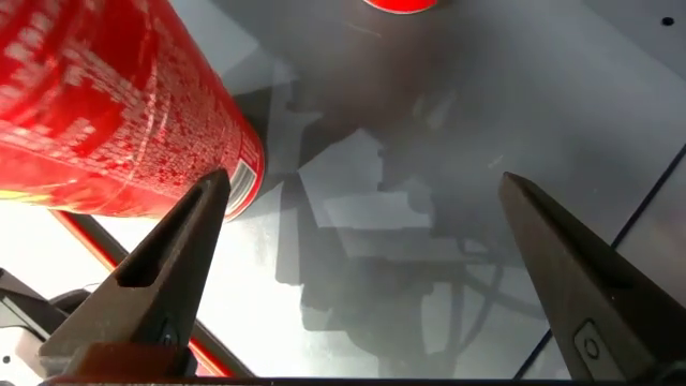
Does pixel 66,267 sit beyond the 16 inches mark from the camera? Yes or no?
No

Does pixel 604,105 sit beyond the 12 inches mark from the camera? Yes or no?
No

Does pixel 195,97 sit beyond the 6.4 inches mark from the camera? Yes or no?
No

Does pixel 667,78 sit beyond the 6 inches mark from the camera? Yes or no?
Yes

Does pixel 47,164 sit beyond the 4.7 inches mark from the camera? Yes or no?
No

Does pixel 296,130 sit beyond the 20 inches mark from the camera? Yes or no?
No

